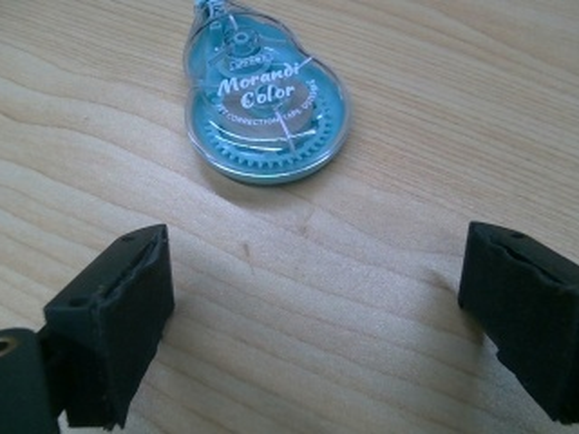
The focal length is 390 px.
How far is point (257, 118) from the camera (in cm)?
11.9
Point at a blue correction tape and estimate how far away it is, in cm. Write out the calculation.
Pixel: (266, 107)
Endpoints: (192, 92), (344, 92)
Apparent span = 344 − 192 = 152 px
Physical span ≈ 4.9 cm
Depth = focal length × physical span / apparent span = 390 × 4.9 / 152 = 12.6 cm
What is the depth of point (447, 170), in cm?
12.5
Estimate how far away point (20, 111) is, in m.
0.14
